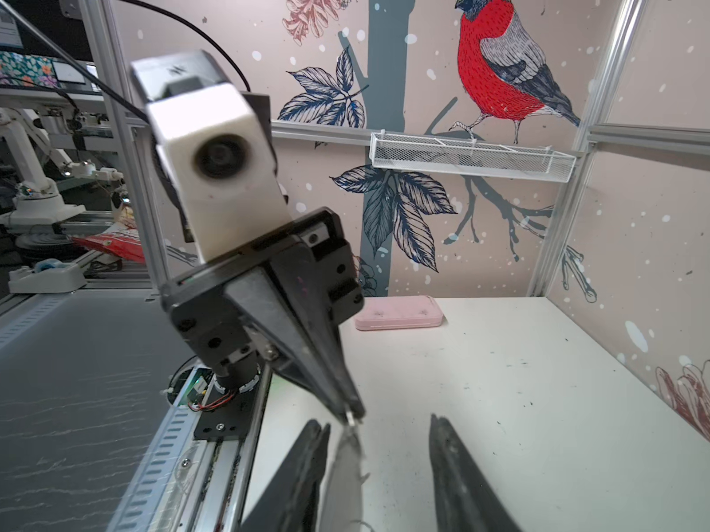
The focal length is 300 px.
I want to know how far the surface at (86, 465) is from the camera. 40.5 cm, roughly.
Could you estimate how far the surface at (112, 248) is from the camera? 86.7 cm or so.
What distance is the surface at (35, 369) from the camera at? It's roughly 53.4 cm from the lens.
Give me the range from the camera to the surface at (502, 285). Roughly 86.5 cm from the viewpoint.
The surface at (89, 167) nearer to the lens than the surface at (550, 221)? (Y/N) N.
What's the distance to the surface at (361, 33) from the camera position? Roughly 60.4 cm.
What's the distance between the surface at (112, 248) and the surface at (86, 465)? Approximately 62.7 cm.
